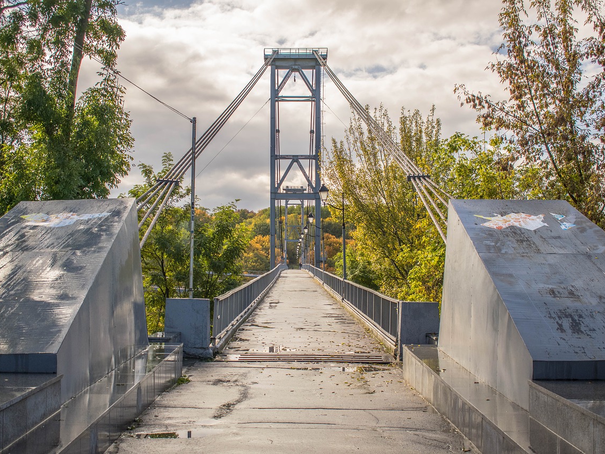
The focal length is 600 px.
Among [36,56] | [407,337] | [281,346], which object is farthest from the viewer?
[36,56]

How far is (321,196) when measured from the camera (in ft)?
78.5

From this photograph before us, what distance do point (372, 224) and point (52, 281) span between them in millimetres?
18028

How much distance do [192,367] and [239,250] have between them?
1686cm

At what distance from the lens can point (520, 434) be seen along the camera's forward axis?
423cm

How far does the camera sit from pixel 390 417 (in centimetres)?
592

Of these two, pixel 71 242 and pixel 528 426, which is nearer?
pixel 528 426

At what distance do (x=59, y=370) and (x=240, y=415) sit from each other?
1919 mm

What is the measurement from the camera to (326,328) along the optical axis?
1364 cm

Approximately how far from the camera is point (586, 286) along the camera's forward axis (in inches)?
230

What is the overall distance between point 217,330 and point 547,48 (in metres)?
9.98

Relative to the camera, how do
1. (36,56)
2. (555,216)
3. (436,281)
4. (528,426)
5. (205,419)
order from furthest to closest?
(436,281)
(36,56)
(555,216)
(205,419)
(528,426)

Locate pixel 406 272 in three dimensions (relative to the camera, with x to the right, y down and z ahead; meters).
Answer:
(4.07, 1.77, 23.31)

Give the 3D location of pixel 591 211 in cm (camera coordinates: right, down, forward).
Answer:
(584, -31, 1212)

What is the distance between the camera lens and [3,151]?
16915 mm

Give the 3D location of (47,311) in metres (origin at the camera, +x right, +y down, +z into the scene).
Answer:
(-2.17, 0.72, 5.04)

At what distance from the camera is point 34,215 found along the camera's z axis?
7.02 meters

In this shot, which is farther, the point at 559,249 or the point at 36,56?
the point at 36,56

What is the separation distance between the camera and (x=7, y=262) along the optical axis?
587 cm

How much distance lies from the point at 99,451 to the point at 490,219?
496 centimetres

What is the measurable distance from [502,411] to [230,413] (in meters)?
2.61

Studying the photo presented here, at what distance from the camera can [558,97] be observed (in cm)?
1355
